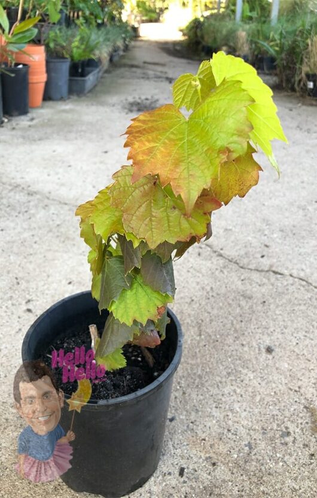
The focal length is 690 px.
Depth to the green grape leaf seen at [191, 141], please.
The depth at the green grape leaf seen at [191, 141] is 64.4 cm.

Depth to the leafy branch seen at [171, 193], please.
The depth at the leafy branch seen at [171, 193] is 70.5 cm.

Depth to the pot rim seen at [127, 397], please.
The depth at the pot rim seen at [127, 397] is 81.9 cm.

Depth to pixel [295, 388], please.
The depth at pixel [295, 388] is 113.0 cm.

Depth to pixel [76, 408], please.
The depth at pixel [76, 408] is 82.3 cm.

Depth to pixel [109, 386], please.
The depth at pixel [109, 386] is 90.6 cm.

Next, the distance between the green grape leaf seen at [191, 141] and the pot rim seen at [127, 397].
The Euclidean distance from the green grape leaf seen at [191, 141] to the pot rim seen at [127, 397] measures 33.2 cm.

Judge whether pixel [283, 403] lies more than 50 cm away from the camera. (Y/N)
Y

